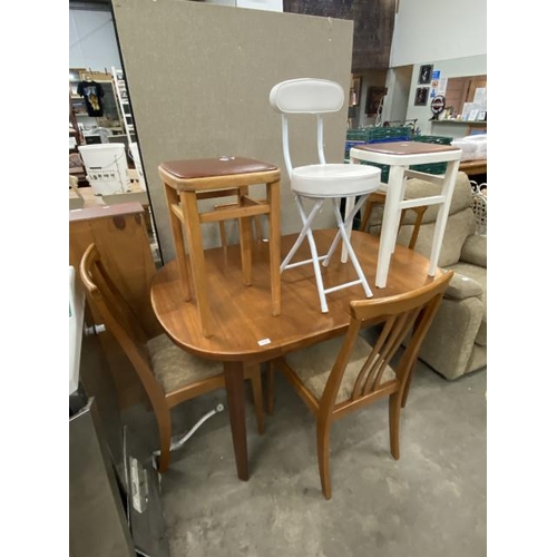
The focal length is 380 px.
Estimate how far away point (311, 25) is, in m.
1.71
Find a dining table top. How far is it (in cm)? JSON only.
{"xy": [255, 313], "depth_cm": 131.4}
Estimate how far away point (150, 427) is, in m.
1.73
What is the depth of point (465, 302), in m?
1.74
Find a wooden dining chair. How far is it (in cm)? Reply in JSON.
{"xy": [361, 364], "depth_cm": 143.5}
